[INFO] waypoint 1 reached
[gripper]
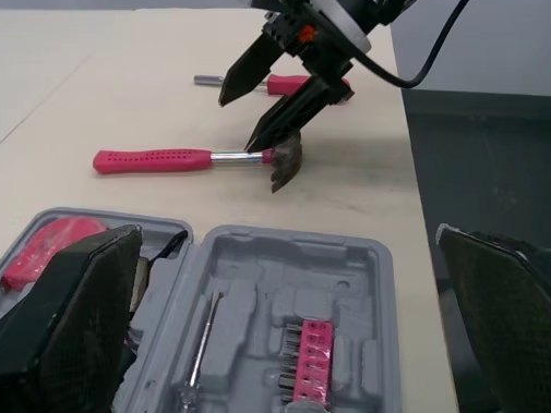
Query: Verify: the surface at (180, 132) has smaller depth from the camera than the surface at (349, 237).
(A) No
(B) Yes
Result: (A)
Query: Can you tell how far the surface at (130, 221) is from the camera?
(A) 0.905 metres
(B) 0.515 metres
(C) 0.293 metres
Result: (C)
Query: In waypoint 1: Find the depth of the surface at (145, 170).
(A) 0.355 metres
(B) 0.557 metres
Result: (A)
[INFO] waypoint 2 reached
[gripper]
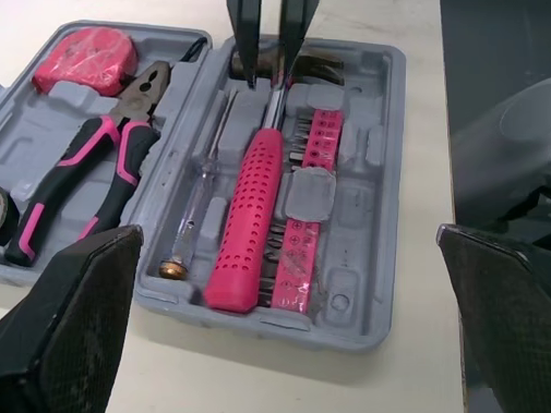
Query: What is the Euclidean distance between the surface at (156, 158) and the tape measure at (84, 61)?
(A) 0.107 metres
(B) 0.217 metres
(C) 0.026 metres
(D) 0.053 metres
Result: (A)
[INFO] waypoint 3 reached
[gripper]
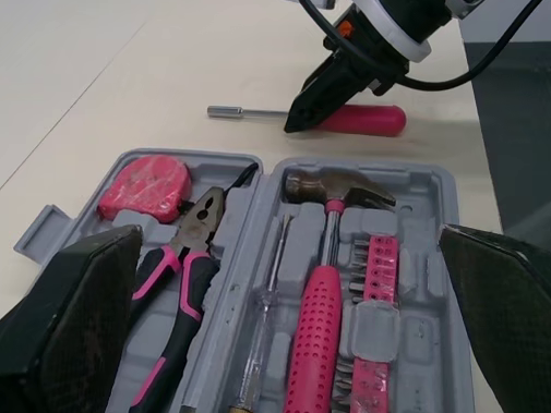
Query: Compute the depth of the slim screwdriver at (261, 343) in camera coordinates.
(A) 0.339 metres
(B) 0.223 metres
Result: (B)
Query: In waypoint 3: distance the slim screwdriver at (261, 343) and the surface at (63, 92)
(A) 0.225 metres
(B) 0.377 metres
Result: (B)
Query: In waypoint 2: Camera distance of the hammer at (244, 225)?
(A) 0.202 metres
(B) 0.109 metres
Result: (A)
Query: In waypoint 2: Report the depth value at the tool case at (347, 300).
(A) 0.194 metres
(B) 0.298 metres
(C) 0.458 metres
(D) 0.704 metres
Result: (A)
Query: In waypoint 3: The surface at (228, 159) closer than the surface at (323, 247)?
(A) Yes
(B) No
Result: (B)
